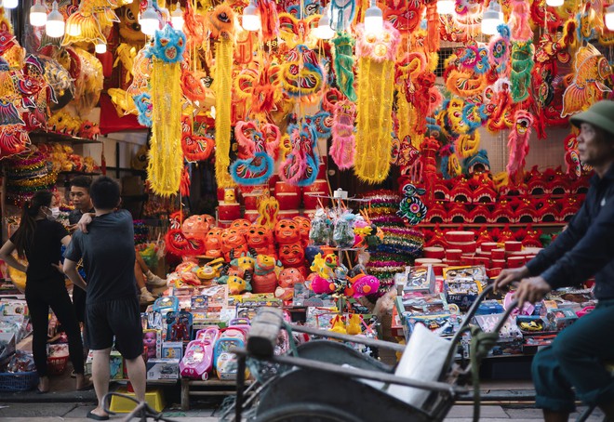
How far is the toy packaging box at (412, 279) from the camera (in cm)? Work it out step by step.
Opposite edges: (394, 280), (435, 280)
Actual size ≈ 34.4 cm
Apparent size = 435 - 394 = 41 px
Focal length ≈ 700 px
Distance from the camera = focal length × actual size / apparent size = 700 × 34.4 / 41 = 587.3 cm
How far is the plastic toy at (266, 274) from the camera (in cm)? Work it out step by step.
Opposite edges: (265, 254), (264, 293)
Actual size ≈ 36.4 cm
Apparent size = √((265 - 264)² + (293 - 254)²) = 39 px
Distance from the camera = focal length × actual size / apparent size = 700 × 36.4 / 39 = 653.3 cm
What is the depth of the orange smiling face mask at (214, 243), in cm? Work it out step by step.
Opposite edges: (214, 226), (212, 257)
Actual size ≈ 31.3 cm
Apparent size = √((214 - 212)² + (257 - 226)²) = 31 px
Distance from the camera = focal length × actual size / apparent size = 700 × 31.3 / 31 = 706.8 cm
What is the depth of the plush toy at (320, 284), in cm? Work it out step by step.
Opposite edges: (309, 285), (334, 285)
Actual size ≈ 19.0 cm
Apparent size = 334 - 309 = 25 px
Distance from the camera = focal length × actual size / apparent size = 700 × 19.0 / 25 = 532.0 cm
